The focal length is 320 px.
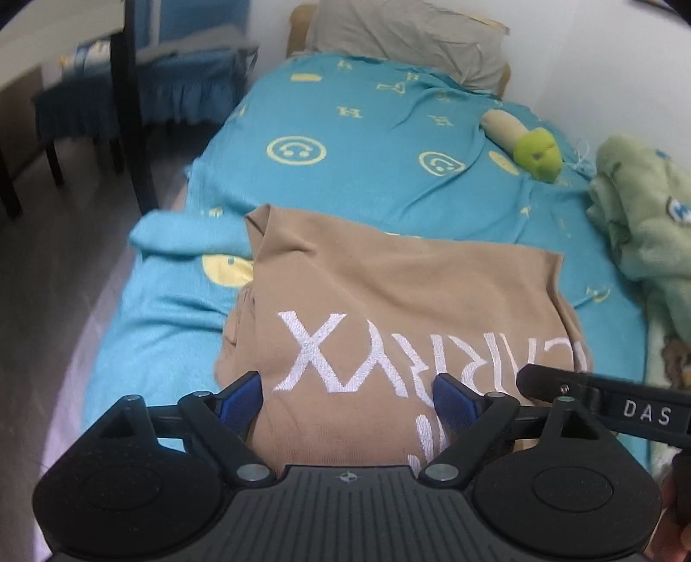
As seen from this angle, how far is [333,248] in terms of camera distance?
200 millimetres

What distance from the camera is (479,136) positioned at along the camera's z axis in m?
0.544

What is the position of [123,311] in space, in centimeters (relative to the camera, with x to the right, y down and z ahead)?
(-18.8, 0.8, 22.2)

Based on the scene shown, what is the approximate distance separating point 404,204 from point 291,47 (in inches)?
38.52

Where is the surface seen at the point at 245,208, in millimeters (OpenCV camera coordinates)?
(-94, -86, 277)

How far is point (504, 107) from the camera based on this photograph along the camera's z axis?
84.8 centimetres

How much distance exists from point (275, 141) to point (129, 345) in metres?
0.324

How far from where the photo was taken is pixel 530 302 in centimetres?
21.8

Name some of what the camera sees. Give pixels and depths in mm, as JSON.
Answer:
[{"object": "tan shirt", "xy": [401, 311], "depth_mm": 191}]

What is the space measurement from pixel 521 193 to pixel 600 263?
0.188 meters

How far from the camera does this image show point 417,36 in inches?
30.05

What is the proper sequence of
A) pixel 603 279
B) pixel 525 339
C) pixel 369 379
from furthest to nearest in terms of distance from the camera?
pixel 603 279 > pixel 525 339 > pixel 369 379

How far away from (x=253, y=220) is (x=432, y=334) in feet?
0.446

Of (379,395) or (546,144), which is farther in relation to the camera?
(546,144)

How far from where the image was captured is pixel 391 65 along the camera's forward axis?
0.782 m

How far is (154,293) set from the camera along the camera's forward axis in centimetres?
22.2

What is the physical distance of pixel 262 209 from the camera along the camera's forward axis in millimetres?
207

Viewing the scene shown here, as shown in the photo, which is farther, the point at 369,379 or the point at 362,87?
the point at 362,87
